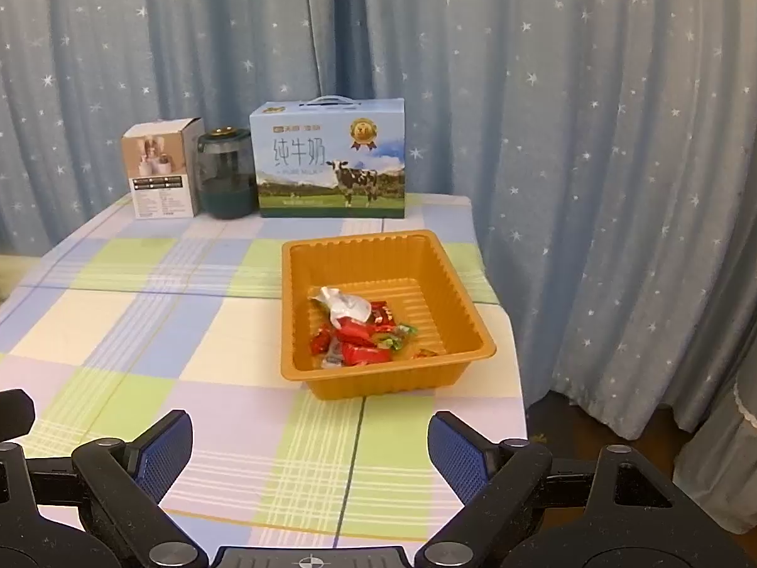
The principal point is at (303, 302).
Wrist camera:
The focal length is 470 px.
**Taking the camera as the origin, where is the dark green jar? Express it as x, y, z in cm along x right, y up, z backward.**
(-16.1, 26.7, -87.0)

